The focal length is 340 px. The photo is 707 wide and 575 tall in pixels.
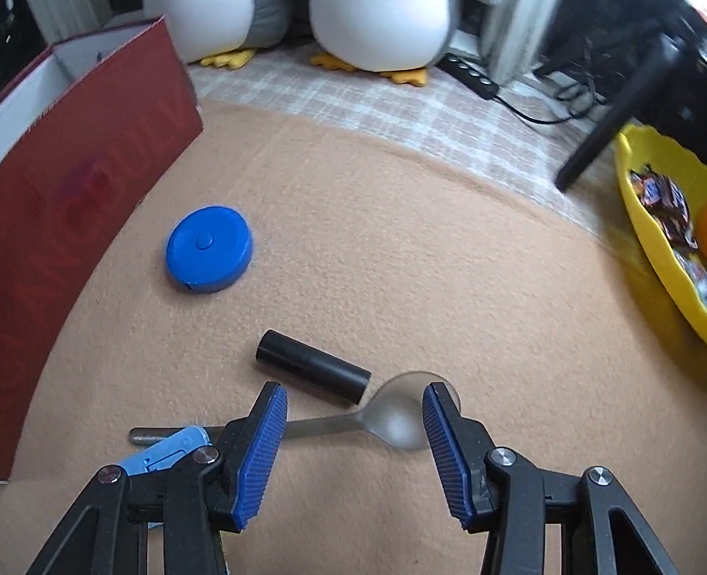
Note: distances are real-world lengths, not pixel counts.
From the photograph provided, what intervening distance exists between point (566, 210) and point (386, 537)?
0.234 meters

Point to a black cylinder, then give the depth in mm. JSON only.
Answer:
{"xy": [312, 366], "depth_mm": 146}

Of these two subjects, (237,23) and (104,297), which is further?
(237,23)

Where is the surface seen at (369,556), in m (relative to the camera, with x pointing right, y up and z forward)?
(0.008, -0.125, 0.123)

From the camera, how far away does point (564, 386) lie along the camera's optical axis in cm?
15.8

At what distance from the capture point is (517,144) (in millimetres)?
232

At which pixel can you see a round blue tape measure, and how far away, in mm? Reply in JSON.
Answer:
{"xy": [208, 249], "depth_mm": 168}

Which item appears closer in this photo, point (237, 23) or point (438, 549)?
point (438, 549)

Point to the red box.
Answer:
(48, 228)

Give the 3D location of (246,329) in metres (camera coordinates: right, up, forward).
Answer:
(-0.054, -0.021, 0.166)

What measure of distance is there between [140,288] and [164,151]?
9.8cm

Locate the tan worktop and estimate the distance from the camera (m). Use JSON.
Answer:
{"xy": [462, 277], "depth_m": 0.181}

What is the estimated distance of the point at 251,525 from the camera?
0.416 feet

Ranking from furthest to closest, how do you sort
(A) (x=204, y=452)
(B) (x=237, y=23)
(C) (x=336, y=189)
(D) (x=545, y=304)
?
(B) (x=237, y=23)
(C) (x=336, y=189)
(D) (x=545, y=304)
(A) (x=204, y=452)

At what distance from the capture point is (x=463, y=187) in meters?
0.208

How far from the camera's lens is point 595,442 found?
144mm

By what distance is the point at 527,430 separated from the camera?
0.486 feet

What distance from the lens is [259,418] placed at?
9.1 centimetres

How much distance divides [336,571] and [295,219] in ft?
0.620

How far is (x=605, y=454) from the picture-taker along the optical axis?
14.1 centimetres

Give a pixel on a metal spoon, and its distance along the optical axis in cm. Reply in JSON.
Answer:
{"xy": [352, 424], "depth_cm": 14.4}

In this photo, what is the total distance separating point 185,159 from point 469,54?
0.285m
